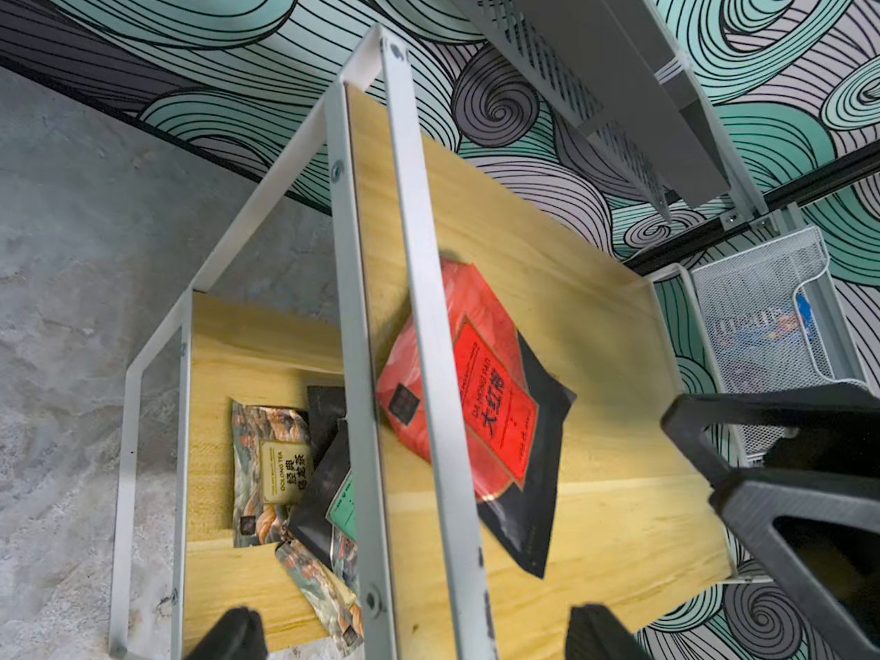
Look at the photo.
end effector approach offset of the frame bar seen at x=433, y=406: 4 cm
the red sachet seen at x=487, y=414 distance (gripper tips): 8 cm
